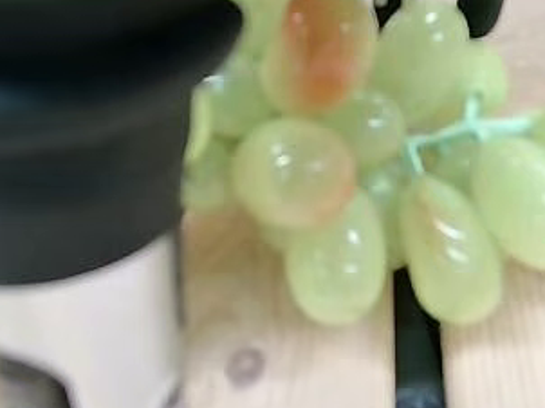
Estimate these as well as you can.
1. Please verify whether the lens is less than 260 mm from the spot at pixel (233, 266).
yes
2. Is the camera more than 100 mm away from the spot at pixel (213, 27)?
no
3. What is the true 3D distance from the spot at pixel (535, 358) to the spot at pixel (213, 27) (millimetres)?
118 mm
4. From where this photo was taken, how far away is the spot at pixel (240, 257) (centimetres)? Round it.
17 cm
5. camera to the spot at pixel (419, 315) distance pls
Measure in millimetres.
156 mm
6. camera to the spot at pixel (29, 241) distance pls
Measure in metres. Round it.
0.06 m
